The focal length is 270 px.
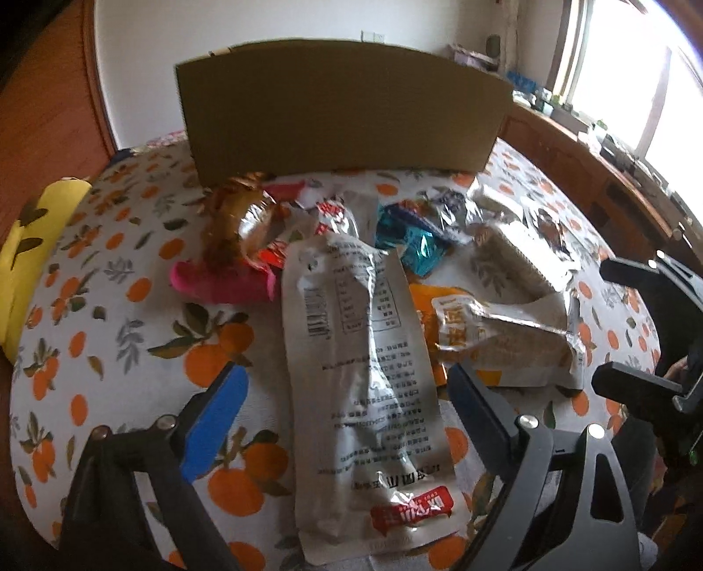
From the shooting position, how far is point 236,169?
20.5 cm

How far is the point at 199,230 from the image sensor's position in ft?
0.583

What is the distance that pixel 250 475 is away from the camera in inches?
3.66

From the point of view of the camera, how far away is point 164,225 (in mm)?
179

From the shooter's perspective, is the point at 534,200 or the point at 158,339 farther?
the point at 534,200

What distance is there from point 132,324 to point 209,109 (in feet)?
0.536

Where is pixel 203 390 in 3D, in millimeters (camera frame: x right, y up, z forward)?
(-73, -50, 113)

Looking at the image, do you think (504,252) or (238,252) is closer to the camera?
(238,252)

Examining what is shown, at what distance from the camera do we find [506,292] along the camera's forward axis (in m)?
0.168

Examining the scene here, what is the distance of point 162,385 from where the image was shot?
110 mm

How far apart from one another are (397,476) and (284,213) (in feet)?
0.534

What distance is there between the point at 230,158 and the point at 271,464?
22.3cm

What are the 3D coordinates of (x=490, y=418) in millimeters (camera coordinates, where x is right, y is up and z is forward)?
(46, -42, 73)

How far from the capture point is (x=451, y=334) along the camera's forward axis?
125mm

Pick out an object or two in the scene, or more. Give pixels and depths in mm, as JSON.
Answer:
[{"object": "long silvery foil packet", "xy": [364, 386], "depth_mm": 104}]

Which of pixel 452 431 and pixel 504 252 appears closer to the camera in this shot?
pixel 452 431

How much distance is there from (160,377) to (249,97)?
0.643ft

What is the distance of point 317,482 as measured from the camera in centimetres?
8.9
